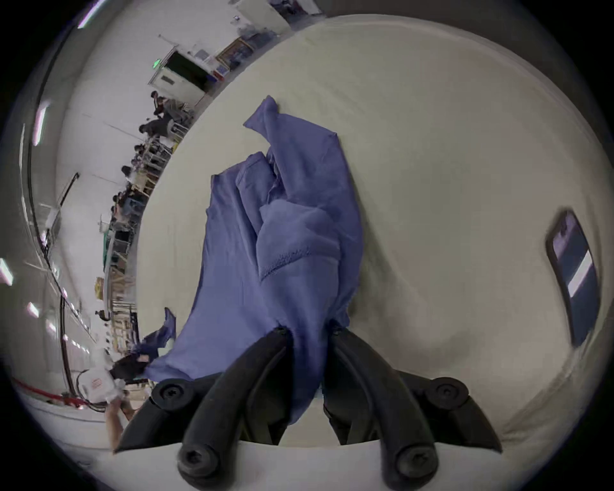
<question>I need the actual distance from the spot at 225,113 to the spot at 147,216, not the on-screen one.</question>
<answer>93.8cm</answer>
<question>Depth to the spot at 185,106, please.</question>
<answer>370.8cm</answer>
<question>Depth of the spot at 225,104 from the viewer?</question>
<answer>55.0cm</answer>
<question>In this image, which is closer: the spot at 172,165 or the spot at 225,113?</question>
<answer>the spot at 225,113</answer>
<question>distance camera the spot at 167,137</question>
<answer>300.6cm</answer>
